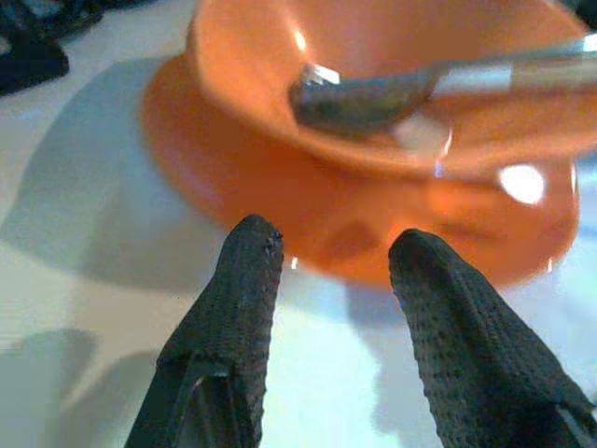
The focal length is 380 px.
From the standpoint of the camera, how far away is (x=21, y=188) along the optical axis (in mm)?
184

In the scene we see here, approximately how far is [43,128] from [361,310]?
0.20m

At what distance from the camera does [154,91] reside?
222mm

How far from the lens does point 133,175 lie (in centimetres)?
19.1

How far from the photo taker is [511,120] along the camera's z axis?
17.8 centimetres

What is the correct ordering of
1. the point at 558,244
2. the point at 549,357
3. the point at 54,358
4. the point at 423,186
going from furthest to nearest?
the point at 423,186
the point at 558,244
the point at 54,358
the point at 549,357

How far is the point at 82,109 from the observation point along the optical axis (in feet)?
0.73

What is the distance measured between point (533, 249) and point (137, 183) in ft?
0.62

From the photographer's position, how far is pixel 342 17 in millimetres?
228

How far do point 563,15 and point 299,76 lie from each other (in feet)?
0.47

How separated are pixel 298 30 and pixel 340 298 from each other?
16.0 cm

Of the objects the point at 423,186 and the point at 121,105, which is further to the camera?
the point at 121,105

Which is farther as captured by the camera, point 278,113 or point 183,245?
point 278,113

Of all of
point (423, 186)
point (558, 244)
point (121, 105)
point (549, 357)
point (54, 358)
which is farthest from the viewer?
point (121, 105)

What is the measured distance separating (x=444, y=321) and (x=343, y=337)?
8.5 cm

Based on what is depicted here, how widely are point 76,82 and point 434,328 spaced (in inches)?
10.41

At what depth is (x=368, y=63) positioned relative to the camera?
235 mm

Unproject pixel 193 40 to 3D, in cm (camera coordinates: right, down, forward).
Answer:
(-4.4, -7.6, 15.1)

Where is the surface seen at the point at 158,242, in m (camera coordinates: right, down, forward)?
(-0.065, 0.007, 0.168)

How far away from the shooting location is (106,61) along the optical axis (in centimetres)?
25.7

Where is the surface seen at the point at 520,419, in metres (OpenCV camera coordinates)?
(0.031, 0.027, 0.053)

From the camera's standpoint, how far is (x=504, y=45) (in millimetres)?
209

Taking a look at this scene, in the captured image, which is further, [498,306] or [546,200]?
[546,200]
